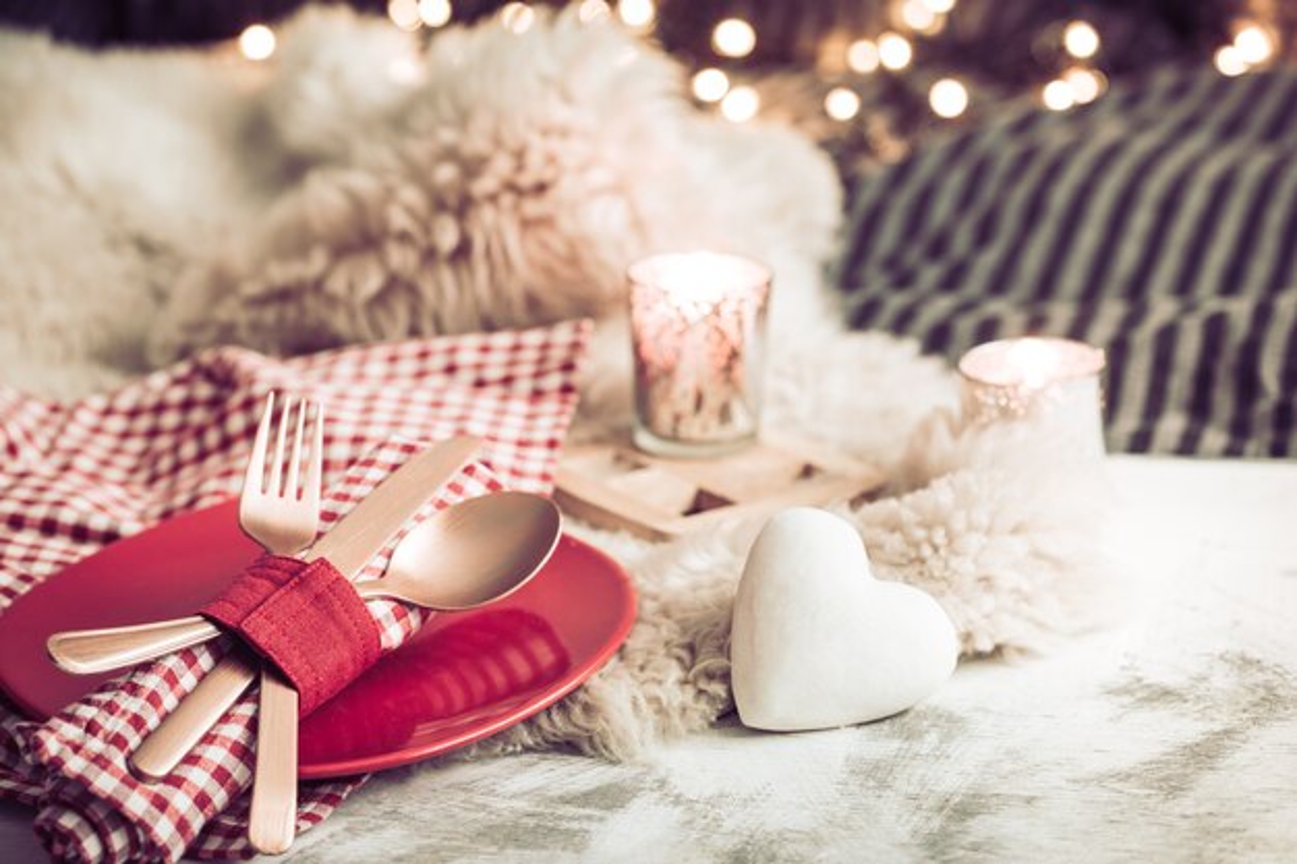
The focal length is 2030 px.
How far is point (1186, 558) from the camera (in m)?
0.906
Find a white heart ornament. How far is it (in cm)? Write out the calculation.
Pixel: (829, 630)
Endpoints: (744, 570), (925, 697)
Size in pixels = sqrt((925 - 744)^2 + (697 - 570)^2) = 221 px
Real size: about 8.3 cm
Depth = focal length * real size / size in pixels = 2030 * 8.3 / 221 = 76.2 cm
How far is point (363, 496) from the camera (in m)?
0.811
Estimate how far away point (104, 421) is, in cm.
103.3
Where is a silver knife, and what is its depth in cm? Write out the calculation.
Pixel: (342, 556)
Endpoints: (139, 771), (463, 436)
Size in pixels = sqrt((463 - 139)^2 + (771 - 436)^2) = 466 px
Real size: about 17.8 cm
Depth = focal length * real size / size in pixels = 2030 * 17.8 / 466 = 77.5 cm
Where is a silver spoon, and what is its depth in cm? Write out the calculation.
Pixel: (415, 574)
Endpoints: (54, 661), (560, 529)
Size in pixels = sqrt((560 - 54)^2 + (661 - 529)^2) = 523 px
Real size: about 20.0 cm
Depth = focal length * real size / size in pixels = 2030 * 20.0 / 523 = 77.6 cm
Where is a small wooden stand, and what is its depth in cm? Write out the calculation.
Pixel: (703, 485)
Endpoints: (554, 498), (881, 477)
Size in pixels = sqrt((881 - 554)^2 + (498 - 477)^2) = 328 px
Real size: about 15.8 cm
Depth = focal length * real size / size in pixels = 2030 * 15.8 / 328 = 97.8 cm
